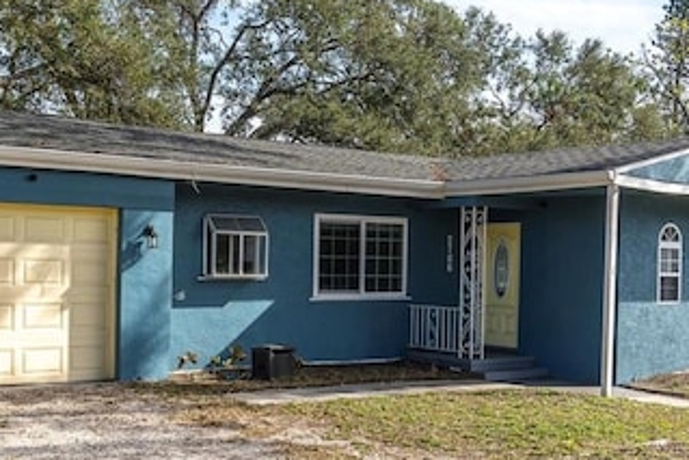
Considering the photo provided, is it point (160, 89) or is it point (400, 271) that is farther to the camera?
point (160, 89)

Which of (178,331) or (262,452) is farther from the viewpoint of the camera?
(178,331)

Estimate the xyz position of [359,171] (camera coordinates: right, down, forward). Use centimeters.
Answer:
(20, -81, 1274)

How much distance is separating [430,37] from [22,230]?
1933cm

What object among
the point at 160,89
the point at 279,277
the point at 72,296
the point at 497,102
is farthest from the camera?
the point at 497,102

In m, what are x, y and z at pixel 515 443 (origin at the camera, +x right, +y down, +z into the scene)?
(1.47, 1.85, 7.88)

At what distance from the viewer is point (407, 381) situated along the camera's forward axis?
11.5m

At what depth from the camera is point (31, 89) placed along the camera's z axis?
19.6 meters

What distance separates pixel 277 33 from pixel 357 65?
2419 millimetres

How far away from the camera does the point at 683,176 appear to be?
1265 cm

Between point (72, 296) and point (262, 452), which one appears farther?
point (72, 296)

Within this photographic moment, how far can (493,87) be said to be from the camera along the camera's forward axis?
100 ft

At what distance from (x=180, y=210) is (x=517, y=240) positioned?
5008 mm

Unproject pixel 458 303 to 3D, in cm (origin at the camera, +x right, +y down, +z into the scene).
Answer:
(167, 108, 1343)

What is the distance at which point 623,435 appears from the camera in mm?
8444

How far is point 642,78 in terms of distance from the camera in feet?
110

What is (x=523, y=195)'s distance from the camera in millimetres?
12652

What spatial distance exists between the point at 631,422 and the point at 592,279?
326cm

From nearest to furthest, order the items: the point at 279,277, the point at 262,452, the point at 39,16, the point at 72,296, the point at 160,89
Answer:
the point at 262,452 → the point at 72,296 → the point at 279,277 → the point at 39,16 → the point at 160,89

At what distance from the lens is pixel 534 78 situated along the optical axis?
31.9m

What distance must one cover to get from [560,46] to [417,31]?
8.13 meters

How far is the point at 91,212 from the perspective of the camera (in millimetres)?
10400

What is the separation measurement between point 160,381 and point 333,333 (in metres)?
2.84
